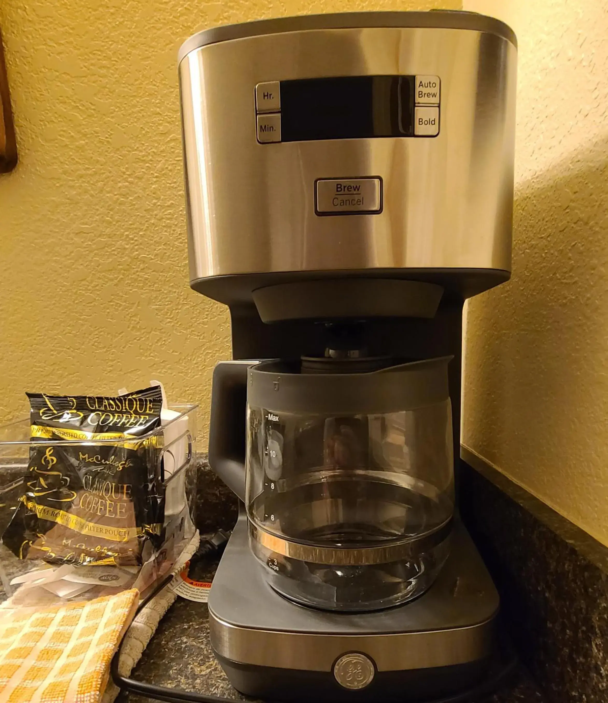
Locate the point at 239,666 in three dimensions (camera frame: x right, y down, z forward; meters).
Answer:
(-0.05, 0.24, 0.38)

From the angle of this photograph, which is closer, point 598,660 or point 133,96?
point 598,660

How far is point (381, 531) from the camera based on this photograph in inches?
18.2

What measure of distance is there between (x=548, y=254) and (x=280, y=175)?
262 mm

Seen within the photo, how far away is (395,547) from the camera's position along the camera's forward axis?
1.30 ft

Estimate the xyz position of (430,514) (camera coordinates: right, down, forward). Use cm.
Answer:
(12, 16, 47)

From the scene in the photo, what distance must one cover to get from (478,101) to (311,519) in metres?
0.38

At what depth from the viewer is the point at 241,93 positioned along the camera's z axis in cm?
35

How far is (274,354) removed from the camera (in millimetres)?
560

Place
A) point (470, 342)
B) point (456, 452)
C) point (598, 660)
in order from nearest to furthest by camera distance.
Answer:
point (598, 660), point (456, 452), point (470, 342)

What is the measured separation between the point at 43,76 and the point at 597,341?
754 mm

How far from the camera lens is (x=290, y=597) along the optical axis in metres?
0.41

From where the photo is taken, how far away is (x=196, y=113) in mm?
368

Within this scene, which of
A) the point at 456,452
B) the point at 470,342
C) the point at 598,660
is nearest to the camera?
the point at 598,660

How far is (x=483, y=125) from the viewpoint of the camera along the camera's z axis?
35cm

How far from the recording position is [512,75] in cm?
37

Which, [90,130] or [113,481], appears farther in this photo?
[90,130]

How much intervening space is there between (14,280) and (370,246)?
1.96ft

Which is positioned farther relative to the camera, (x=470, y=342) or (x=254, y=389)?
(x=470, y=342)

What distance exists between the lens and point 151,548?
0.56 meters

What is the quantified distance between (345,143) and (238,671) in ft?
1.32

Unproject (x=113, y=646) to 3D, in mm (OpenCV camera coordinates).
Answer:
(-163, 253, 423)

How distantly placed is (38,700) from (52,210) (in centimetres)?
59
